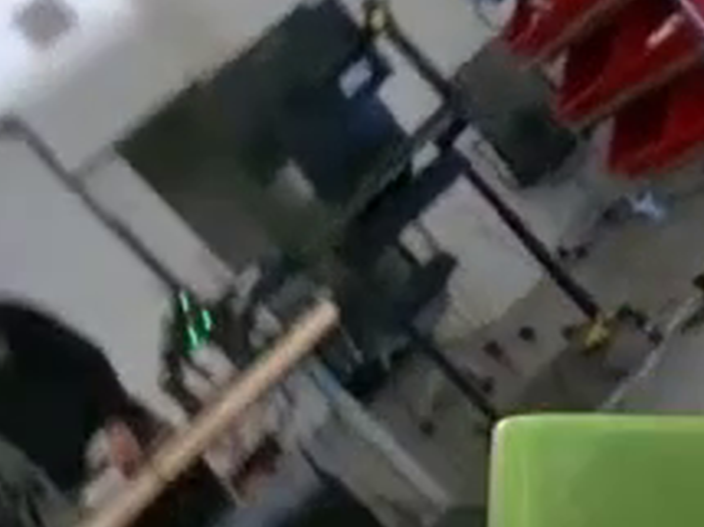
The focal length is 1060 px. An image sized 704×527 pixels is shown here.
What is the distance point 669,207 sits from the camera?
14.170ft

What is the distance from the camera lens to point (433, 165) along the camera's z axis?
372.9 centimetres

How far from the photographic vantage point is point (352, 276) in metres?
3.736

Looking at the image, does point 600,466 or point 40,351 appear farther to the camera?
point 40,351

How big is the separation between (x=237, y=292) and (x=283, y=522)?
963 mm

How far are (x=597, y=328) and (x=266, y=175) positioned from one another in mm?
1289

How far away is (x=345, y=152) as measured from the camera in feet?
12.159

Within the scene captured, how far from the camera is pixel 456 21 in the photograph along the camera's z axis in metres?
4.380

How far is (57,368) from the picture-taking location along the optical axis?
3.657 meters

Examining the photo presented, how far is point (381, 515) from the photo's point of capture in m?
3.092

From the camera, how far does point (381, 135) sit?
3.702m

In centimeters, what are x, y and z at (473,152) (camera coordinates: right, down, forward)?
(43.6, -38.8, 377.3)

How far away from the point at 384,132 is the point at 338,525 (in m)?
1.377

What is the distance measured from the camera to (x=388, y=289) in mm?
3805

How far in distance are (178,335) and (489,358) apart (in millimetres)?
1137

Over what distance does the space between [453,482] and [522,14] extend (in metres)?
1.995

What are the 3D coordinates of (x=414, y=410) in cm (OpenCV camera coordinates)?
(23.3, 53.7, 386.7)

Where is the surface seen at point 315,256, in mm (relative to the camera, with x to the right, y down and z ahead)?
(-105, -16, 3676)

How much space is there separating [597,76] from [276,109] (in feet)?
4.518
